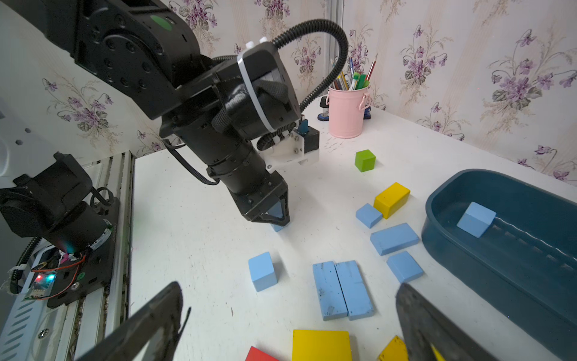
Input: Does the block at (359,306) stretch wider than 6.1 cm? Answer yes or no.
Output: no
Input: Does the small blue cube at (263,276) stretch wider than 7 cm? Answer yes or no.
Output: no
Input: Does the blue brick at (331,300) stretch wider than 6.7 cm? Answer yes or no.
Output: no
